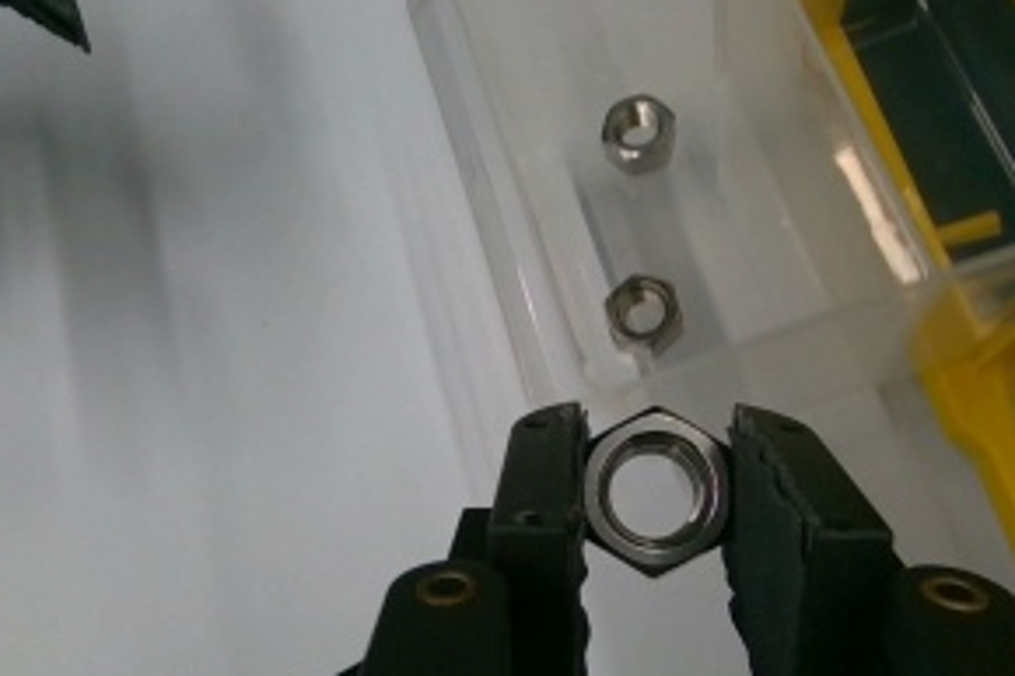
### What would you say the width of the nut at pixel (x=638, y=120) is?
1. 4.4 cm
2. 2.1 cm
2

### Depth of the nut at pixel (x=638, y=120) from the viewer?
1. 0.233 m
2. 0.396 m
1

